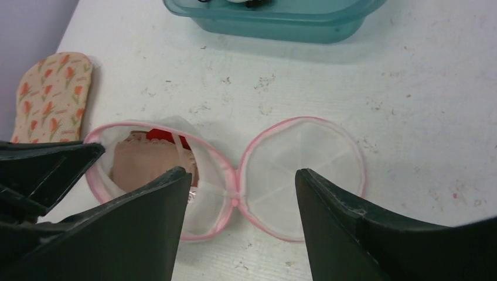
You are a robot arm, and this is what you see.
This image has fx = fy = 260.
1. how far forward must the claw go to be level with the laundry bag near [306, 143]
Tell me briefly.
About 14.4 centimeters along the axis.
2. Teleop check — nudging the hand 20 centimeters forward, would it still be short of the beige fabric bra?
Nope
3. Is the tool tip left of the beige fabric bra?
Nope
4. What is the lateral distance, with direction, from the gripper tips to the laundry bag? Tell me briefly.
For the laundry bag: 8.7 centimeters right.
